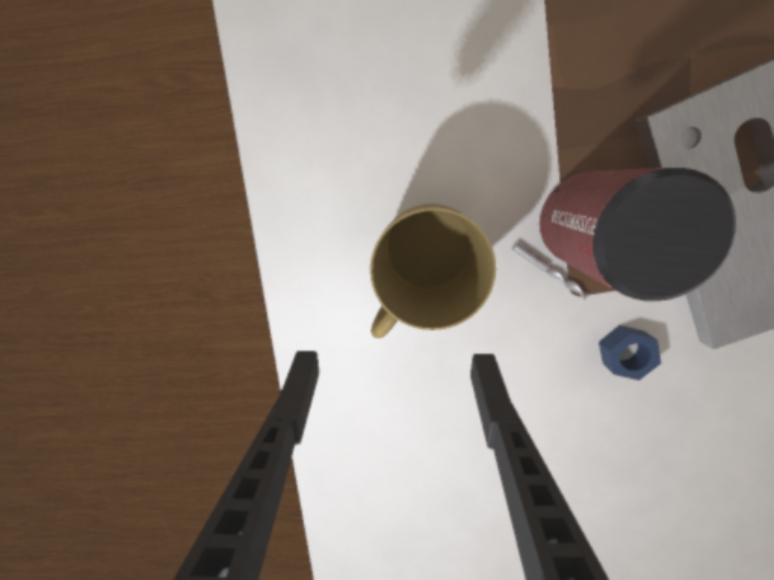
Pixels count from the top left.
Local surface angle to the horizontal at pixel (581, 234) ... 90 degrees
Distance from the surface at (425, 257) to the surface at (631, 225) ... 155 mm
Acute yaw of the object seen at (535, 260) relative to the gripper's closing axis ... 34 degrees
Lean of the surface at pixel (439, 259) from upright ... 90 degrees
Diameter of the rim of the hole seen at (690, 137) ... 15 mm
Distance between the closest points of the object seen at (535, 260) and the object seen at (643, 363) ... 41 mm
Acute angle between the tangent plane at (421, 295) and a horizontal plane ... 86 degrees
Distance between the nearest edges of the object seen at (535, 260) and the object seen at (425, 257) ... 34 mm
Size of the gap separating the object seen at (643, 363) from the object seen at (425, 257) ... 135 mm
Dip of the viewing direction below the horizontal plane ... 74 degrees
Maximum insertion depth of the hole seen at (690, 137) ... 5 mm
